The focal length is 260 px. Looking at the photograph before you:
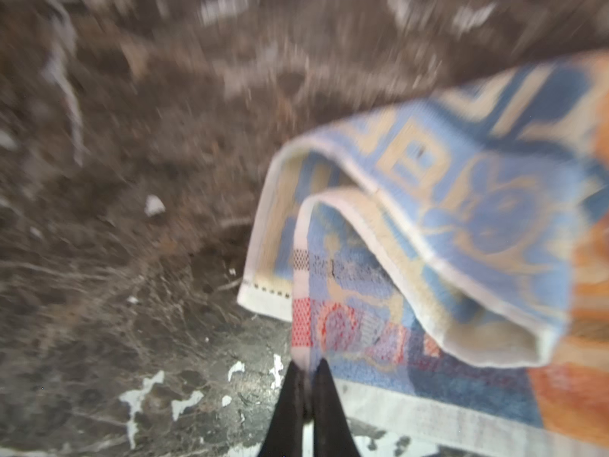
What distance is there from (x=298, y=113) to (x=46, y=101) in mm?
135

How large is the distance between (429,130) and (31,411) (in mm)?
267

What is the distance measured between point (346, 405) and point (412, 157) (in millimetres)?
116

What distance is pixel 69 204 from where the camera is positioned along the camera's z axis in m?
0.141

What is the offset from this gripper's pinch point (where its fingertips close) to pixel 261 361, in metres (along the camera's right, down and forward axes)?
(-0.026, 0.025, 0.062)

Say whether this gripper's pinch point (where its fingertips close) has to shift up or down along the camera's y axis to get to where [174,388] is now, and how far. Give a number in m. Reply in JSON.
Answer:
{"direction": "down", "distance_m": 0.037}

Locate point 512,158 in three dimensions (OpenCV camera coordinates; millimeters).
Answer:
(106, -33, 130)

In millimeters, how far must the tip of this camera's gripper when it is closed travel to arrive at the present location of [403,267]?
62

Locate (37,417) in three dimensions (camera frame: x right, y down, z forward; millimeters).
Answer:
(-151, 100, 146)

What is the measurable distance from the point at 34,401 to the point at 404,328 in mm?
206

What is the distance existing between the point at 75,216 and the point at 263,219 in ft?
0.335

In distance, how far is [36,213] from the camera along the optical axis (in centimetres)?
14.0

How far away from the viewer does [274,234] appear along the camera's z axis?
153 millimetres

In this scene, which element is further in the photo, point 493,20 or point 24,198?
point 493,20

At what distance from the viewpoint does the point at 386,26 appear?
153mm

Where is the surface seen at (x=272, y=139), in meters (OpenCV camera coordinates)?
(-0.019, -0.048, 0.150)

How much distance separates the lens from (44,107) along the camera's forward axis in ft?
0.451

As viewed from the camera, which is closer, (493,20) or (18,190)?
(18,190)

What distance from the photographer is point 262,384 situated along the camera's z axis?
0.515ft

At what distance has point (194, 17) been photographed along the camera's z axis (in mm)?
143

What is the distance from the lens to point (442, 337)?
0.117 metres

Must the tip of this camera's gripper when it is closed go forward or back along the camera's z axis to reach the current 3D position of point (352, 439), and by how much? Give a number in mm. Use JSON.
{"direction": "back", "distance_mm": 33}

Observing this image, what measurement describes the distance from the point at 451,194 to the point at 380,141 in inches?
1.80

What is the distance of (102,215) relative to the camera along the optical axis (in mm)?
143
